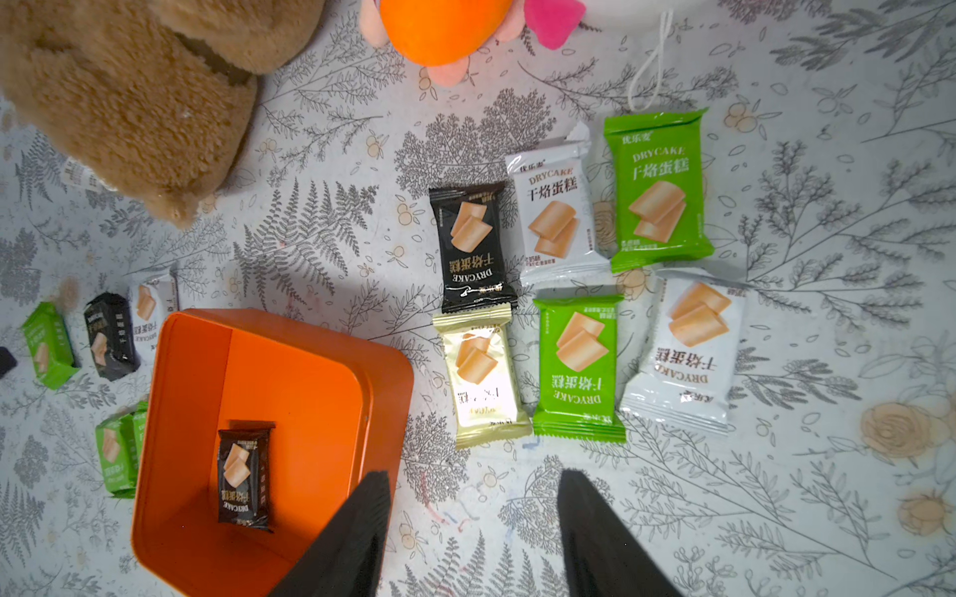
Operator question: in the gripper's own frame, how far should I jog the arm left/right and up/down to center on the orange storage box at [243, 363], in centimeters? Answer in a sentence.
The in-plane displacement from the gripper axis to the orange storage box at [243, 363] amounts to 20.6 cm left and 9.4 cm down.

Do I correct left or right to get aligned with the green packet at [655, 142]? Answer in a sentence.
That's right.

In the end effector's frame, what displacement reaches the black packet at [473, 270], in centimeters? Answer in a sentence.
Head 0.2 cm left, 0.5 cm up and 14.3 cm forward.

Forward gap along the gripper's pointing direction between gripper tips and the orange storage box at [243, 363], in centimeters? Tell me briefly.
Approx. 17.8 cm.

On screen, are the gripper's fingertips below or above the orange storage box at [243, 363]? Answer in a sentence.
The gripper's fingertips appear below the orange storage box at [243, 363] in the camera image.

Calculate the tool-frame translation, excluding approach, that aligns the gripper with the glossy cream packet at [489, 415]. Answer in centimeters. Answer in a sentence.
The in-plane displacement from the gripper axis to the glossy cream packet at [489, 415] amounts to 0.9 cm right and 7.3 cm down.

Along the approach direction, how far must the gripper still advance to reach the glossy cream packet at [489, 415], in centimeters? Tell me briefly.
Close to 10.1 cm.

